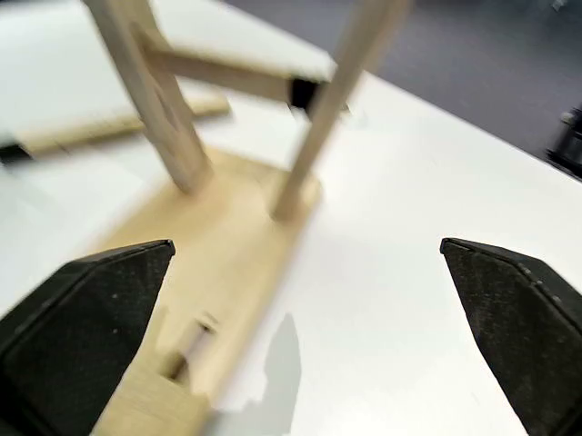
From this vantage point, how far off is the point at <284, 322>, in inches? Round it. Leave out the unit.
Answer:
8
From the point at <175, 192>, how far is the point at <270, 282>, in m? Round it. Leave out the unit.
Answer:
0.12
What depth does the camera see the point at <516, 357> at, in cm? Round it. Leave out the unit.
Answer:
7
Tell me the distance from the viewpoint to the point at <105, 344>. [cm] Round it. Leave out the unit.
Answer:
7
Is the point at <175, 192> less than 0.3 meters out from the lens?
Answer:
yes
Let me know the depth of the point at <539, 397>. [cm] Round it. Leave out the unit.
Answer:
6
